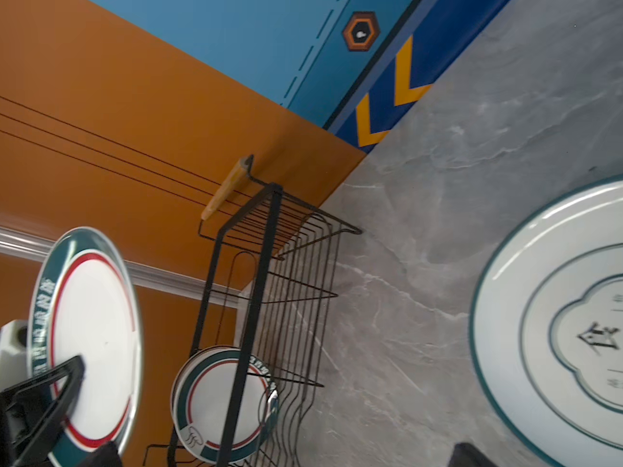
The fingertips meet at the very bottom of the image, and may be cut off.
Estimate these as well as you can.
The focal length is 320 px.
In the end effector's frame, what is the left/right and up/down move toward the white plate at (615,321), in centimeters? right by 20.6 centimeters / down by 2.8 centimeters
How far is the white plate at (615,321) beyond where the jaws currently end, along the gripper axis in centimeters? around 10.5 centimeters
